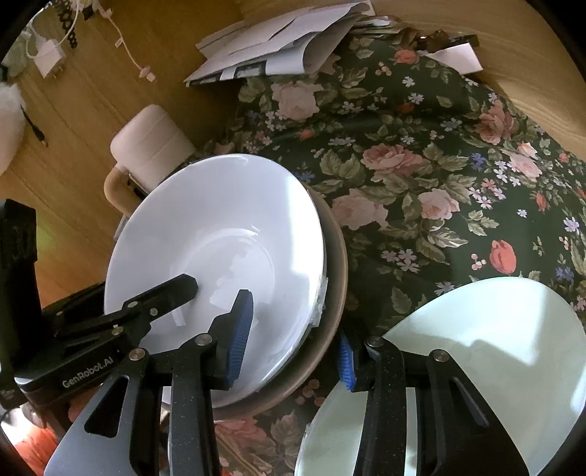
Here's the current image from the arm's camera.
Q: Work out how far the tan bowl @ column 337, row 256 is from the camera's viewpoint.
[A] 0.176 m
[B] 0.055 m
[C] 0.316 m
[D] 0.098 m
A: D
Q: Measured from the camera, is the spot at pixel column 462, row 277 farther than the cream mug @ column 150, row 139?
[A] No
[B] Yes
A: A
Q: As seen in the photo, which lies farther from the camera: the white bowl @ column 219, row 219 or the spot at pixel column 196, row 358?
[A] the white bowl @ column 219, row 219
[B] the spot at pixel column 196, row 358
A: A
